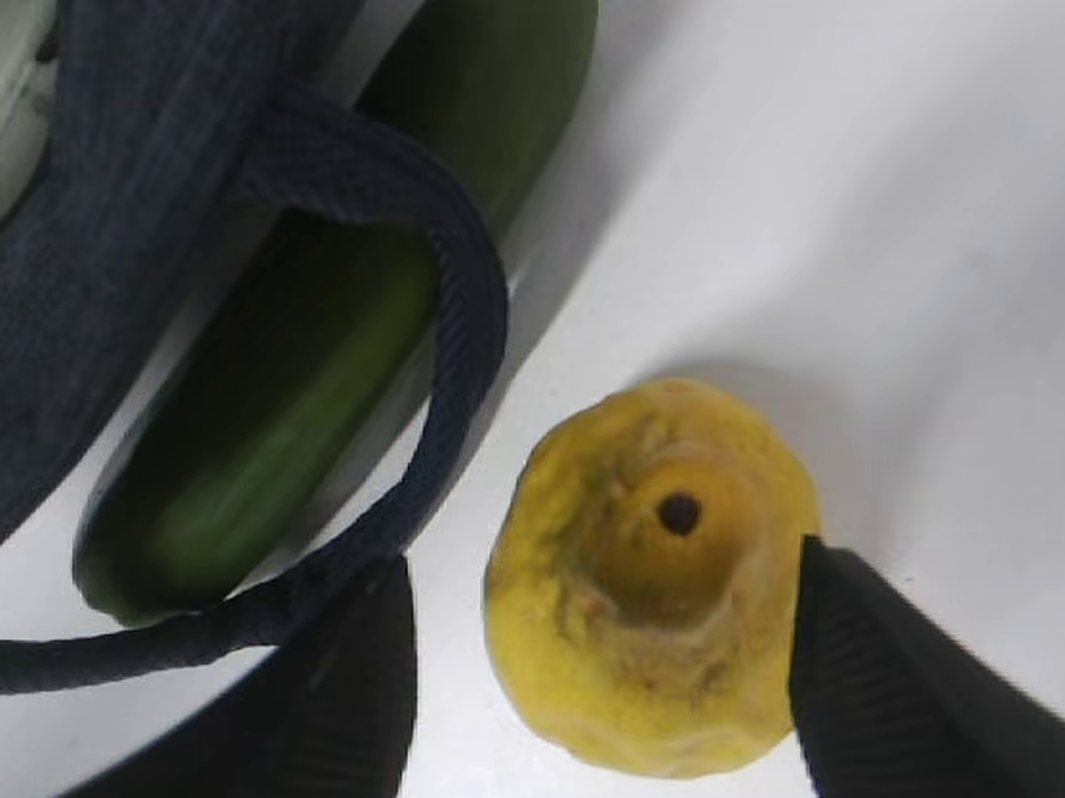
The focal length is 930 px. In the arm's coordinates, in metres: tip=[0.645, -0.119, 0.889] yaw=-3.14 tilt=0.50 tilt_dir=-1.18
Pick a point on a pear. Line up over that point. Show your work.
Pear: pixel (650, 574)
Spot straight below the gripper: (640, 584)
Offset right in the picture ≈ 0.002 m
Offset up in the picture ≈ 0.002 m
Picture right, in the arm's axes = (cos(yaw), sin(yaw)) = (cos(-3.14), sin(-3.14)) = (-1.000, -0.002)
Picture up, in the arm's axes = (-sin(yaw), cos(yaw)) = (0.002, -1.000)
Move = offset right × picture right + offset up × picture up = 0.002 × (-1.000, -0.002) + 0.002 × (0.002, -1.000) = (-0.002, -0.002) m
Target = tip + move = (0.645, -0.119) + (-0.002, -0.002) = (0.643, -0.121) m
Length of the move = √((-0.002)² + (-0.002)²) = 0.003 m
Lined up before moving (within 0.02 m)? 0.003 < 0.02, so yes
